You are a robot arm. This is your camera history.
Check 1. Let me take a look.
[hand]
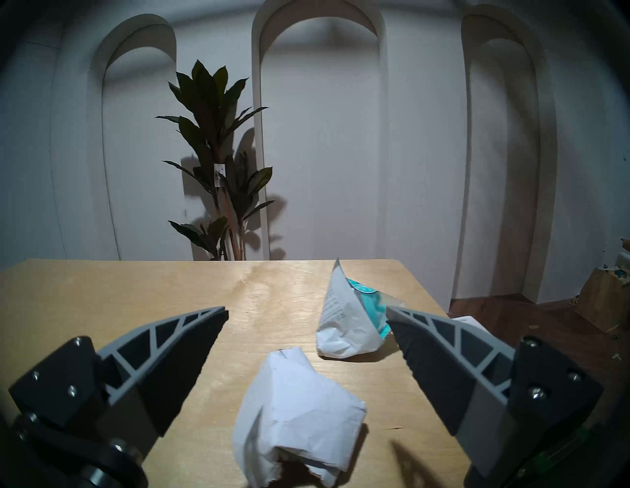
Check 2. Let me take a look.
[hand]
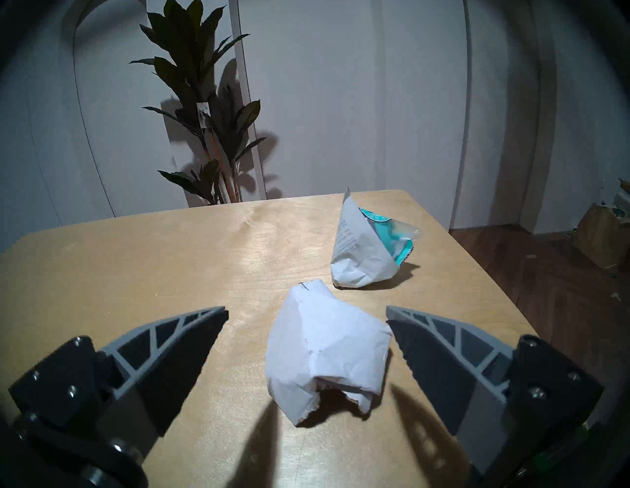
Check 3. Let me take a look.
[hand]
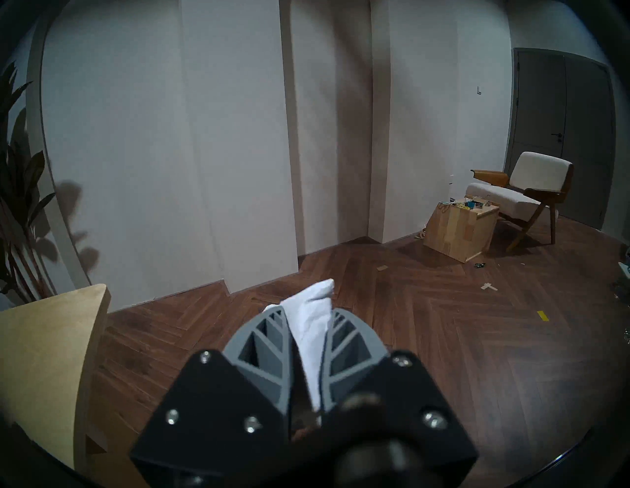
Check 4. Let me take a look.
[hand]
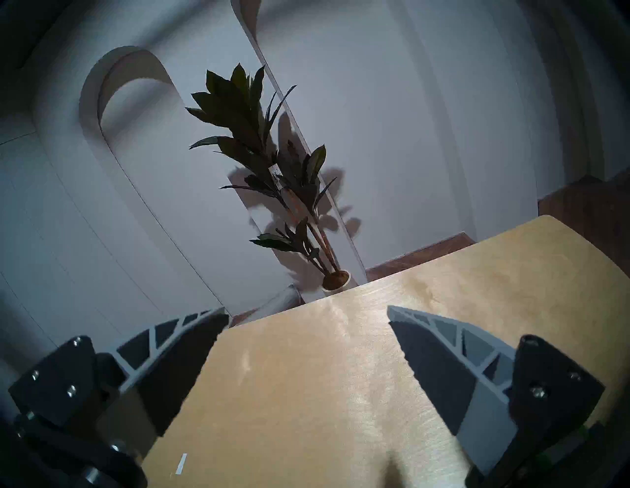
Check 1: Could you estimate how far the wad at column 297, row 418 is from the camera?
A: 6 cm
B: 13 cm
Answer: B: 13 cm
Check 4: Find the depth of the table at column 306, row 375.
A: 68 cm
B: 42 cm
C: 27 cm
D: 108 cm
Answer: B: 42 cm
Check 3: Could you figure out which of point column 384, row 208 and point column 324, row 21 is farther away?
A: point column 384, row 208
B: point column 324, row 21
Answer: A: point column 384, row 208
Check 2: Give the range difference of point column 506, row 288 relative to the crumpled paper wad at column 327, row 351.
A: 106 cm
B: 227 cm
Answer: A: 106 cm
